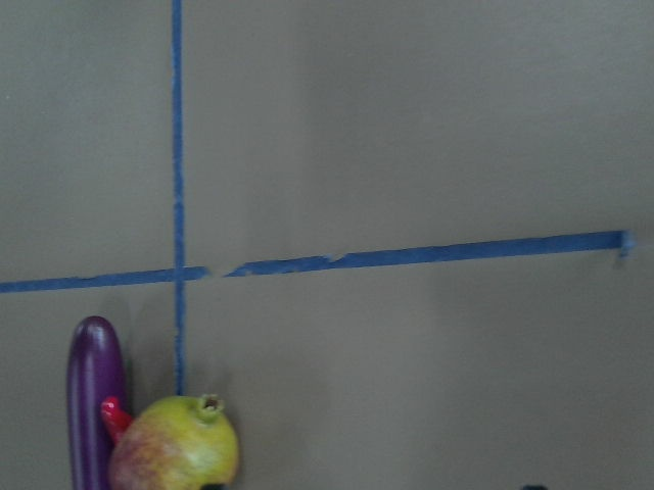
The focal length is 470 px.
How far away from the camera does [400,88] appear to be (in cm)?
32.5

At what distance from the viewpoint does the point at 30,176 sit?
1.514 ft

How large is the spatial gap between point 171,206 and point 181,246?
0.04 m

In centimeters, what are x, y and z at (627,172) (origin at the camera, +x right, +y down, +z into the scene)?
(17.0, -4.1, 26.7)

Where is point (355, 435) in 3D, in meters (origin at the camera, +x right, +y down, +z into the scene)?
(0.018, 0.126, 0.310)

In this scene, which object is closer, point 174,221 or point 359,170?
point 359,170

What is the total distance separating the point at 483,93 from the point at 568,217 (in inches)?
3.75

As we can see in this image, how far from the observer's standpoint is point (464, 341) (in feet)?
0.95

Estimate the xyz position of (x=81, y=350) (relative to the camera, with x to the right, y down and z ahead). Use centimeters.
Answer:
(-18.4, 8.0, 35.2)

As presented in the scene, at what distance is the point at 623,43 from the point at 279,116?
0.23 metres

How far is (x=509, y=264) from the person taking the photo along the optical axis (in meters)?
0.29

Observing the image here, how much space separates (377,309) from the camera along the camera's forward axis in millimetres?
314

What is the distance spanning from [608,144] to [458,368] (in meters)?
0.16

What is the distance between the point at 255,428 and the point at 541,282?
0.709ft

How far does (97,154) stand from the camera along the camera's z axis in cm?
42.9

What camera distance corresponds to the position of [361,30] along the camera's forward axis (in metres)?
0.34

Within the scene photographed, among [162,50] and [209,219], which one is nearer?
[209,219]

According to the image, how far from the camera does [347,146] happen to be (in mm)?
335

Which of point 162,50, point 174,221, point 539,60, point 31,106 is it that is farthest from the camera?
point 31,106

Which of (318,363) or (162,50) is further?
(162,50)

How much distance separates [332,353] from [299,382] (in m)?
0.03

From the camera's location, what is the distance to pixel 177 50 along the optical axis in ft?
1.33

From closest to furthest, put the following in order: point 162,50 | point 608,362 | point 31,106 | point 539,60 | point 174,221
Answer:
point 608,362, point 539,60, point 174,221, point 162,50, point 31,106
